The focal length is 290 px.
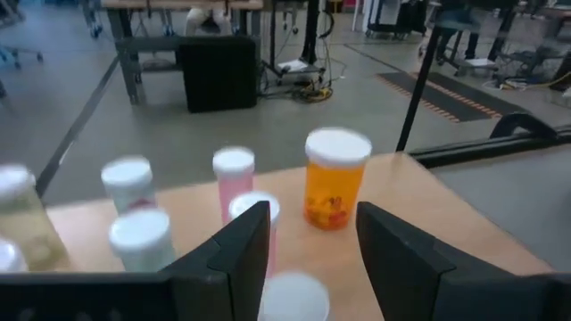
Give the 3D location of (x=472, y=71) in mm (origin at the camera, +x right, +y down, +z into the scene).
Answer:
(2290, -1136, 3557)

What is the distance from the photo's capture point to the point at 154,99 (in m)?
2.660

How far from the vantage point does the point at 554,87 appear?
325.0 centimetres

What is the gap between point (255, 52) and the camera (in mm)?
2360

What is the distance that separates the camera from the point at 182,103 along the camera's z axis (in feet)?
8.565

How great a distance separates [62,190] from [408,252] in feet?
6.532

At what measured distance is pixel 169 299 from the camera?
0.035 m

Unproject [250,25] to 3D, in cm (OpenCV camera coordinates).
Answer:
(-35.6, -129.8, 271.2)

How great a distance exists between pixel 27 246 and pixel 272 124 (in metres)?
2.185

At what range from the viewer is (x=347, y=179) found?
194mm

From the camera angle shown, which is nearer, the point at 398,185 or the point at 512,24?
the point at 398,185

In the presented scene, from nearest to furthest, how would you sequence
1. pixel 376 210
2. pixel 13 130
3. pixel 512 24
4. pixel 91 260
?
1. pixel 376 210
2. pixel 91 260
3. pixel 13 130
4. pixel 512 24

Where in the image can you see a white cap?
[294, 299]

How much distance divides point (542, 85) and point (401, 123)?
7.448ft

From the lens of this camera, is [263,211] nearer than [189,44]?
Yes

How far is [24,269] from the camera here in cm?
12.1

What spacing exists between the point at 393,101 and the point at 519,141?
2526 mm

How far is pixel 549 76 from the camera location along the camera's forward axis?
10.914ft
